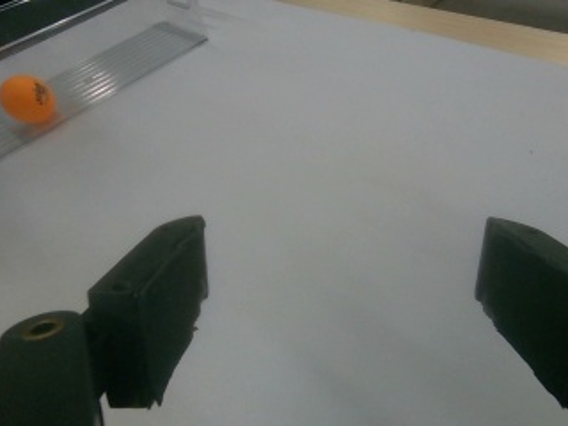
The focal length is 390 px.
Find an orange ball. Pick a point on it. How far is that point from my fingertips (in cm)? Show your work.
Where the fingertips would meet: pixel (336, 235), depth ≈ 11.2 cm
Orange ball: pixel (25, 93), depth ≈ 32.0 cm
Forward = object depth - fingertip depth = 32.0 - 11.2 = 20.8 cm
Right of the fingertips ≈ -24.3 cm
Down from the fingertips ≈ -10.7 cm
Straight-line distance = √(forward² + right² + down²) = √(20.8² + (-24.3)² + (-10.7)²) = 33.7 cm
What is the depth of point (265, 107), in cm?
32.9
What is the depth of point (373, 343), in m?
0.188
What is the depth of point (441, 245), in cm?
22.0
